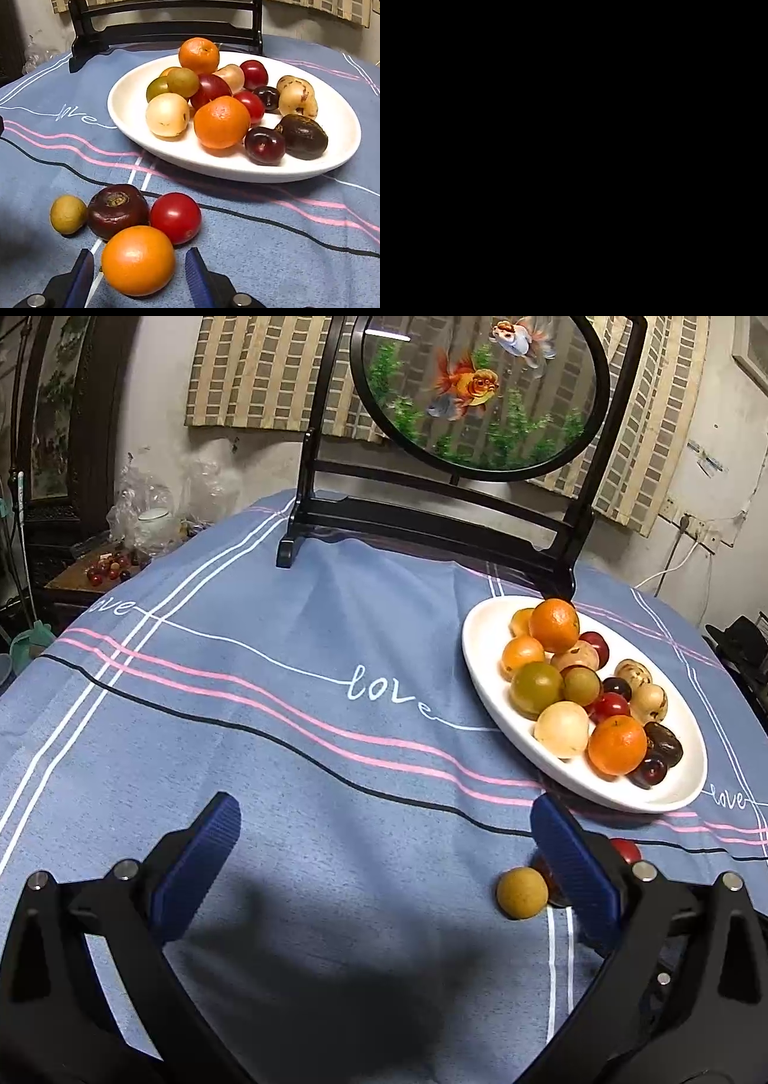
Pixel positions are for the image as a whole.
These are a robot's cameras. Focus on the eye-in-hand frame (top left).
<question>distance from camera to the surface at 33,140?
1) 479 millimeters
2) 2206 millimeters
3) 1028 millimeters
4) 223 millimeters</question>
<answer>4</answer>
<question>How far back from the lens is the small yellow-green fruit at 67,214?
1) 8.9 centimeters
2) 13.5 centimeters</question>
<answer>2</answer>
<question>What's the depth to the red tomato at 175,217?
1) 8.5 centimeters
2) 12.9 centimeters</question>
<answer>2</answer>
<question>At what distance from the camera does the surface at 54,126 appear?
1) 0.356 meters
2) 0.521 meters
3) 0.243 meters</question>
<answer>3</answer>
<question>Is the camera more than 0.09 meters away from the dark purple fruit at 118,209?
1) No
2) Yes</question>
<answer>2</answer>
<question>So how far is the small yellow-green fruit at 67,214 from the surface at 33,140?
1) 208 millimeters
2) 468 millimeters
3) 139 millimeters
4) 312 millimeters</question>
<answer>3</answer>
